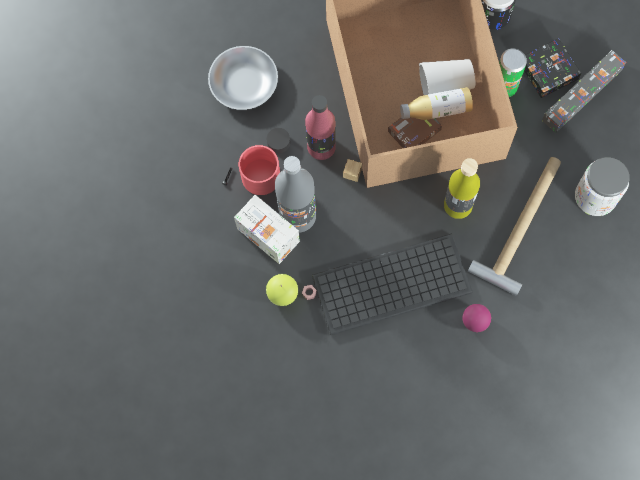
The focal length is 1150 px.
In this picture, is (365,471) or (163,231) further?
(163,231)

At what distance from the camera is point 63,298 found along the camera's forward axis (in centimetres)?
235.8

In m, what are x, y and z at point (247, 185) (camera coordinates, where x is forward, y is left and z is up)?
(2.384, 0.150, 0.113)

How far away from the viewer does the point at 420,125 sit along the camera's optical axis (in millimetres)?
2424

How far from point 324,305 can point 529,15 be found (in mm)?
794

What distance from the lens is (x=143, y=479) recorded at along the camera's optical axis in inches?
88.51

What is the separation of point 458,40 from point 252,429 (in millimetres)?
947

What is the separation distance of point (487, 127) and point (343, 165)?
31.7 centimetres

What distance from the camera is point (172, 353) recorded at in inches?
91.35

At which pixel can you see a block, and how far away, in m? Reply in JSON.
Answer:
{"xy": [352, 170], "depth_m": 2.394}

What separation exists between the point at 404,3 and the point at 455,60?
0.197 metres

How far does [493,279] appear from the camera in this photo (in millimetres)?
2327

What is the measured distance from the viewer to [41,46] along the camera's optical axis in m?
2.526

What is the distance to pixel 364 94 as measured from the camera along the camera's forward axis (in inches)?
97.44

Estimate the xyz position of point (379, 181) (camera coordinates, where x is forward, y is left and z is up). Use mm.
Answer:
(2395, -124, 122)

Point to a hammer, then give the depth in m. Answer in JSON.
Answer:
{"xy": [516, 235], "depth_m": 2.352}

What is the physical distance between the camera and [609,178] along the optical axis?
227.7 centimetres

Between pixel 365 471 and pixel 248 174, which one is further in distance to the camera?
pixel 248 174
